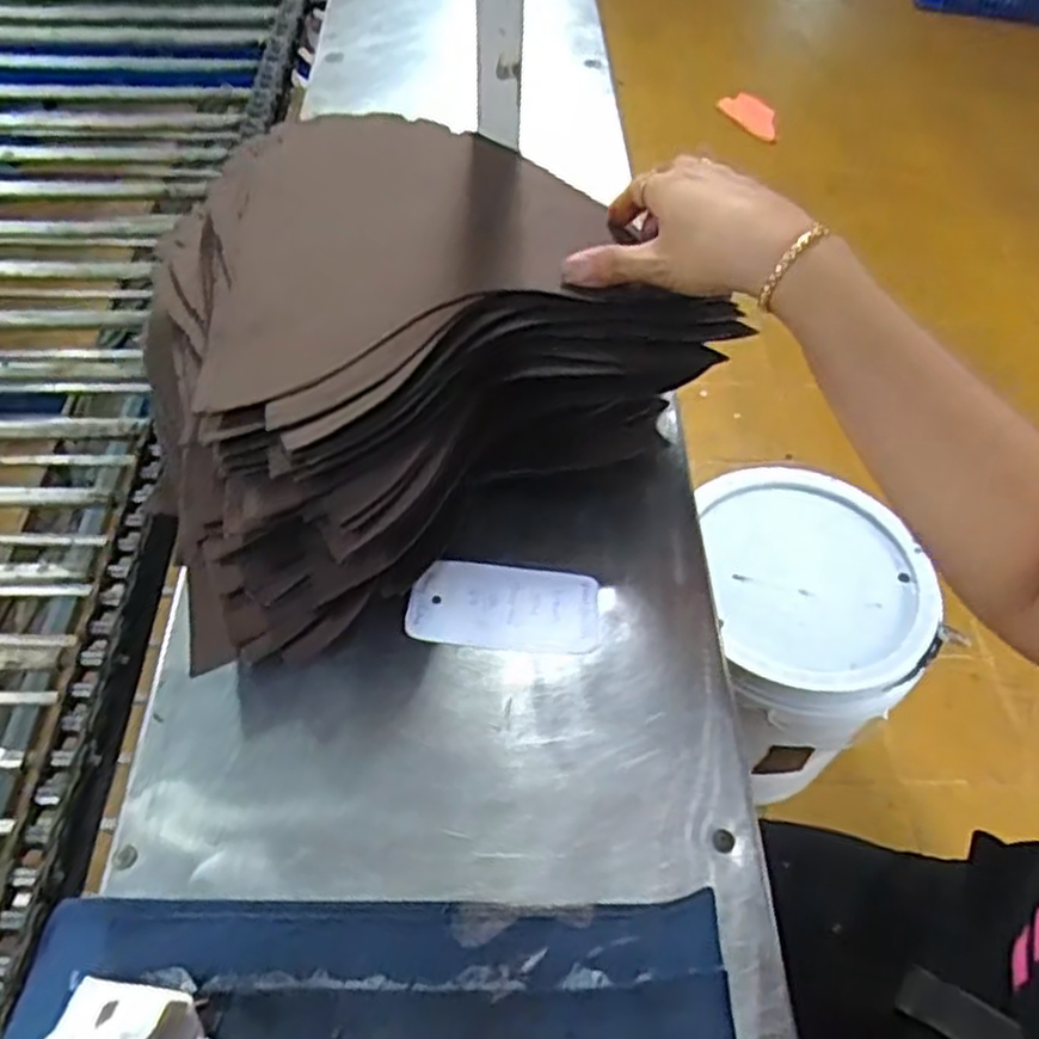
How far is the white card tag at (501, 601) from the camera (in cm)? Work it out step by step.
Edges: (408, 599), (601, 619)
Real span ~ 10.8 cm
Span in the image = sqrt((601 - 408)**2 + (619 - 599)**2) = 194 px
Focal length ~ 890 px
Depth = focal length * real span / span in the image = 890 * 10.8 / 194 = 49.5 cm
